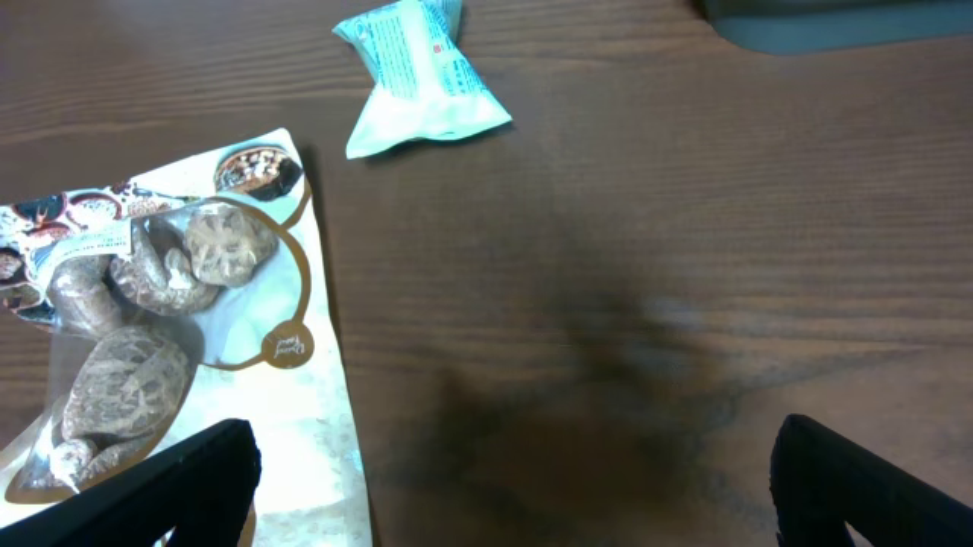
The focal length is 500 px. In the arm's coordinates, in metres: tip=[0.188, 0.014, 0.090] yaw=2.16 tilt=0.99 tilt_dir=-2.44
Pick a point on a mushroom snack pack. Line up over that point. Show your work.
Mushroom snack pack: at (163, 268)
Going straight down, the gripper lands at: (533, 501)
Error right in the image ≈ -0.160 m
Error up in the image ≈ 0.093 m
Image right, in the arm's axes = (cos(yaw), sin(yaw)) = (cos(2.16), sin(2.16)) = (-0.556, 0.831)
Image up, in the arm's axes = (-sin(yaw), cos(yaw)) = (-0.831, -0.556)
Move = error right × image right + error up × image up = -0.160 × (-0.556, 0.831) + 0.093 × (-0.831, -0.556) = (0.012, -0.185) m
Target = tip + move = (0.188, 0.014) + (0.012, -0.185) = (0.200, -0.171) m
Length of the move = √(0.012² + (-0.185)²) = 0.185 m
Lined up to begin with (within 0.02 m)? 0.185 ≥ 0.02, so no
